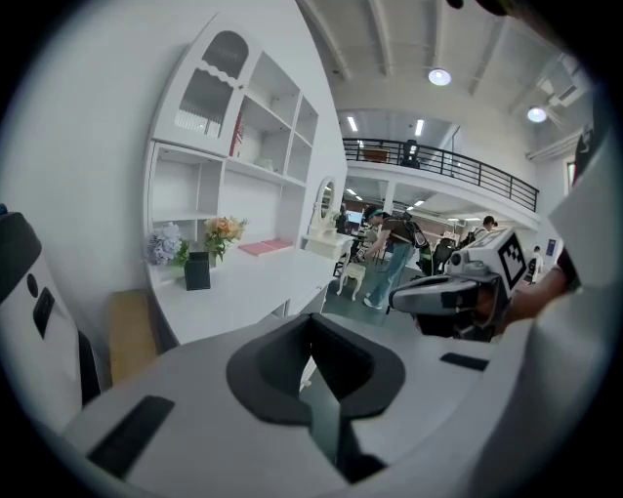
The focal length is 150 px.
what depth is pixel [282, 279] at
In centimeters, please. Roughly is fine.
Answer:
about 70 centimeters
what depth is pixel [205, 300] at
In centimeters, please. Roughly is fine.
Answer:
about 43 centimeters
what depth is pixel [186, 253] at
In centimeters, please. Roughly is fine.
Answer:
about 37 centimeters
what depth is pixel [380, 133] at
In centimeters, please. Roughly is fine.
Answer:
about 380 centimeters
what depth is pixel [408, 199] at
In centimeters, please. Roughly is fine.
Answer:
about 465 centimeters
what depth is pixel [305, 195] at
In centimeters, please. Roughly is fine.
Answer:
about 114 centimeters
